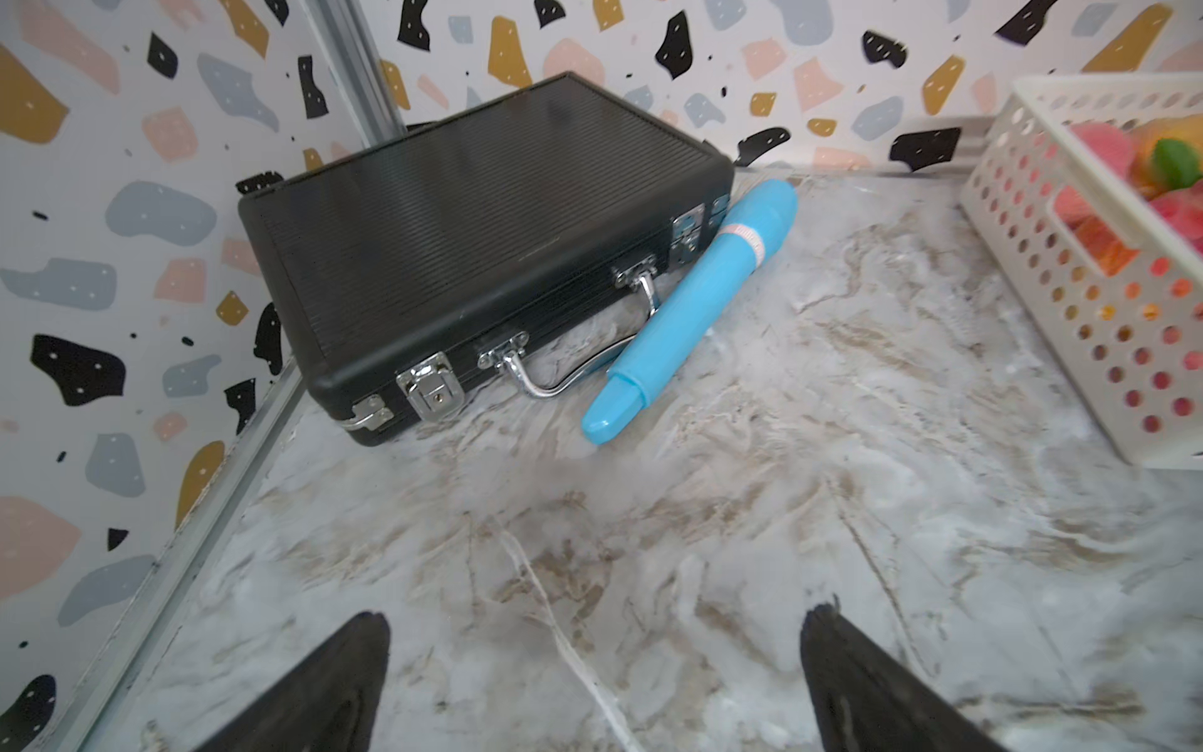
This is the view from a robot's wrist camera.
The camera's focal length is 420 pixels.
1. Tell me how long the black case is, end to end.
0.285m
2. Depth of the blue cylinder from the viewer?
0.288m
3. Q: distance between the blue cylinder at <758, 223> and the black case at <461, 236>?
0.196m
